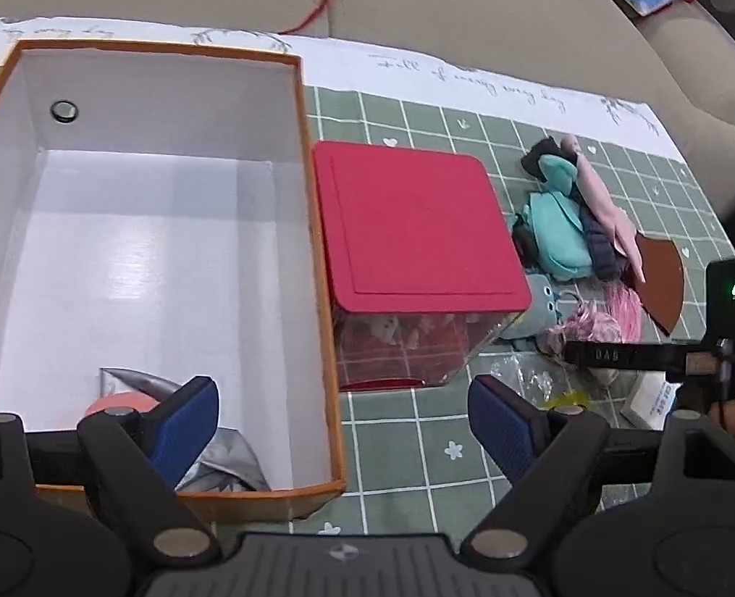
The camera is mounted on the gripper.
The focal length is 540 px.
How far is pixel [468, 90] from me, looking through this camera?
60.4 cm.

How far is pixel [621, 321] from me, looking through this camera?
47.5 cm.

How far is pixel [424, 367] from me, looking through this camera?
35.9 cm.

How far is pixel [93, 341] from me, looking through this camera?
32.9 cm.

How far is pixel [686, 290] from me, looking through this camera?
54.6 cm.

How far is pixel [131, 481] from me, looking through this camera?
7.4 cm.

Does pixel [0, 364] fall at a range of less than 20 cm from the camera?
No.

